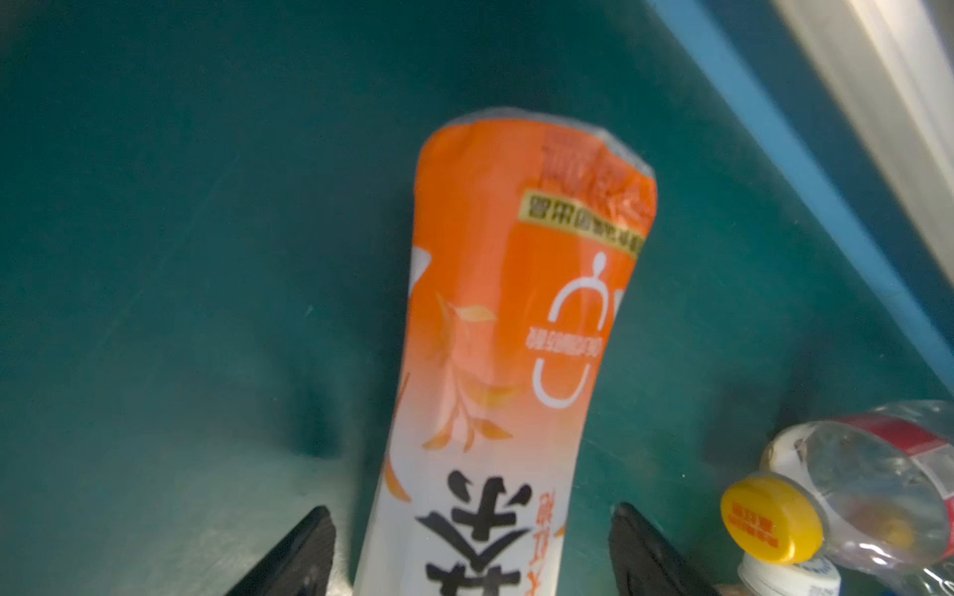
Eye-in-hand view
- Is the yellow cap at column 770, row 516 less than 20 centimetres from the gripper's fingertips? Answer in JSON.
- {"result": true}
